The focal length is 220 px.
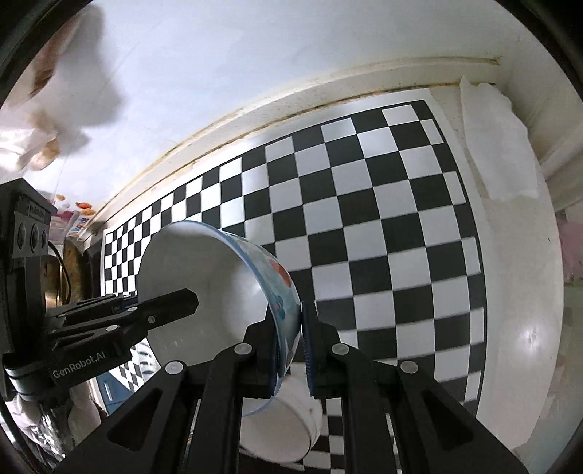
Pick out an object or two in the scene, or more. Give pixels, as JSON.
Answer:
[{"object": "white cloth", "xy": [492, 146]}]

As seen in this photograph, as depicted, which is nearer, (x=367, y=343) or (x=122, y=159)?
(x=367, y=343)

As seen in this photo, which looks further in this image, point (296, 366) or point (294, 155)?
point (294, 155)

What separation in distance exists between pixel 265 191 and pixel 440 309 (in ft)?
0.862

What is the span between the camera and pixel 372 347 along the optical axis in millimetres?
219

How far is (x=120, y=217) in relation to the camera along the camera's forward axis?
0.519 metres

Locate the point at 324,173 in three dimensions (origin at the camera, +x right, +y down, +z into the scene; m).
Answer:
(0.043, -0.093, 0.266)

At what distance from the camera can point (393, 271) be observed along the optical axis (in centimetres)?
22.1

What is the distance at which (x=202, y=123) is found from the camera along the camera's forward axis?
30.0 centimetres

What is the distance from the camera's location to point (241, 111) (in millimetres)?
285

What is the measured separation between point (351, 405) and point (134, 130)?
1.384ft

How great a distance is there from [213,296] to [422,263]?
0.671 ft

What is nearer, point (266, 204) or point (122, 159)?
point (266, 204)

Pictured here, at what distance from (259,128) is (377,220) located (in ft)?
0.761

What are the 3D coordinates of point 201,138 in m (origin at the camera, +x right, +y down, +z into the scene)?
(-0.148, -0.182, 0.323)

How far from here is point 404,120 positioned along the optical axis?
0.740 ft

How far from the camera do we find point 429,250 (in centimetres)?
20.5

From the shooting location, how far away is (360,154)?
0.248m
